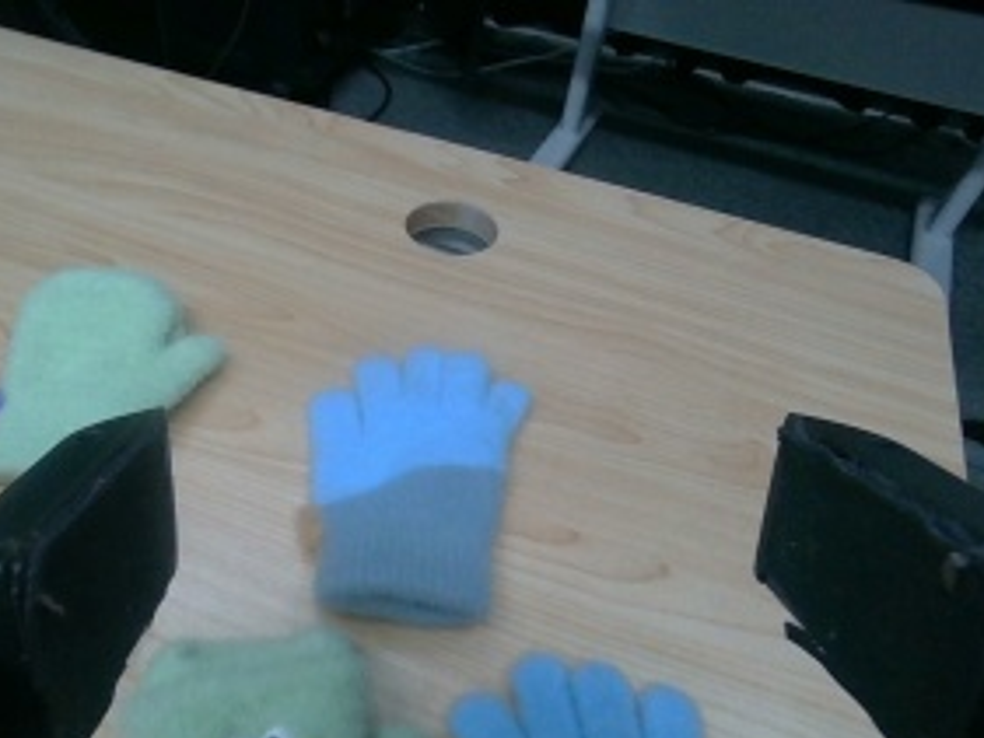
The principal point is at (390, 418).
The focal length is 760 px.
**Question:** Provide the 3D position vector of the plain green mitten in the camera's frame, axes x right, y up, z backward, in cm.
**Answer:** (-12.2, 2.4, -30.3)

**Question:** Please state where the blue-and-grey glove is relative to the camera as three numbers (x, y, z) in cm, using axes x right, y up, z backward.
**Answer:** (0.8, -2.0, -28.2)

